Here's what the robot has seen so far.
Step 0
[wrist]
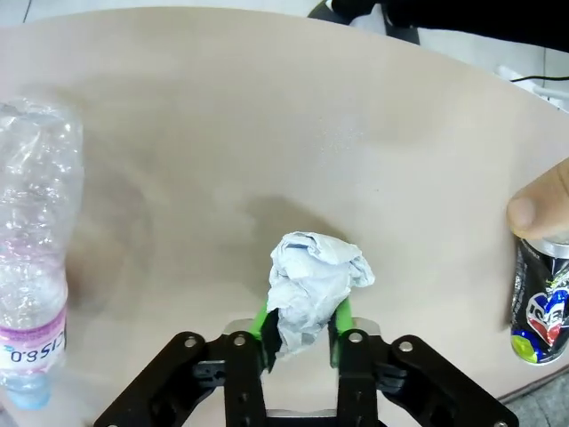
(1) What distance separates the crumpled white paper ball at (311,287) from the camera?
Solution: 126 mm
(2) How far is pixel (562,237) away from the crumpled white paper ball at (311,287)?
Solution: 137 mm
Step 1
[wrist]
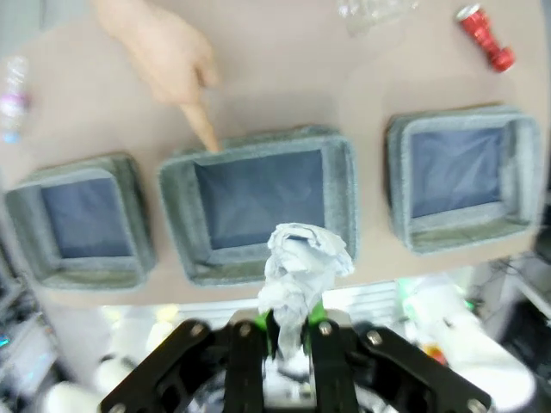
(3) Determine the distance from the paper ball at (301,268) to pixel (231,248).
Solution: 437 mm
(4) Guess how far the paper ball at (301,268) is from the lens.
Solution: 126 mm
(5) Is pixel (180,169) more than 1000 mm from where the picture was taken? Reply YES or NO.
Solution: NO
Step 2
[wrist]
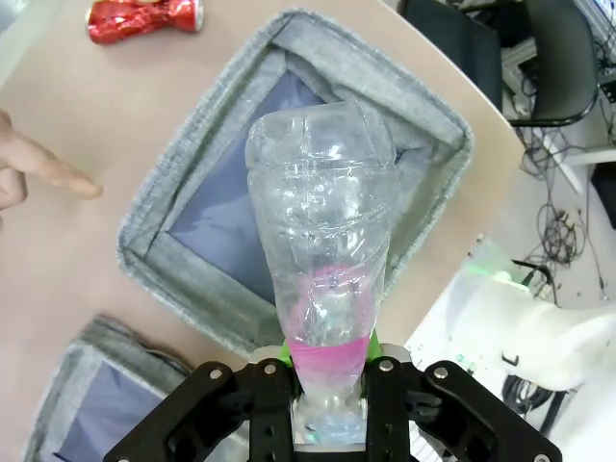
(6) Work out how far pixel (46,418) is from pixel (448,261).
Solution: 521 mm
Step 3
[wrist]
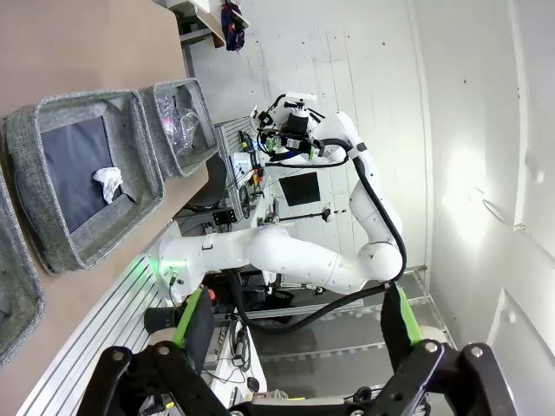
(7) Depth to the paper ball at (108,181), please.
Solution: 474 mm
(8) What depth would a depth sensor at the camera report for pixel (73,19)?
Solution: 394 mm
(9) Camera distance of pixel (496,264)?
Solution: 2240 mm
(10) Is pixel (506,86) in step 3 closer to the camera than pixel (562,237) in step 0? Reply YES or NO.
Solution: NO
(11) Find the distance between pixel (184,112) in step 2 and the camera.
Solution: 330 mm
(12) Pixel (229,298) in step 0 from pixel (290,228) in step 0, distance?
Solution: 47 mm
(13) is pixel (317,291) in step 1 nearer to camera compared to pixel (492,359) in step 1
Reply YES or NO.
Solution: YES
